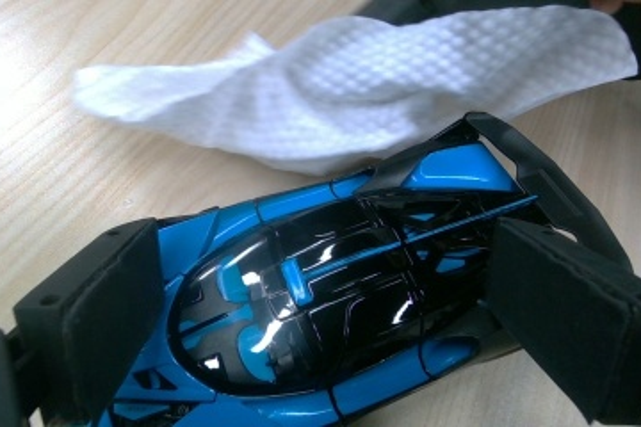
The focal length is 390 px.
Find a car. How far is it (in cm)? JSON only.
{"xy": [324, 276], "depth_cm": 9.1}
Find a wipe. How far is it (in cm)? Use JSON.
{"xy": [316, 105], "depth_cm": 13.4}
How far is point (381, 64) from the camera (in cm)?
12.5
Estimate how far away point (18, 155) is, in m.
0.144
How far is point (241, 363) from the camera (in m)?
0.091
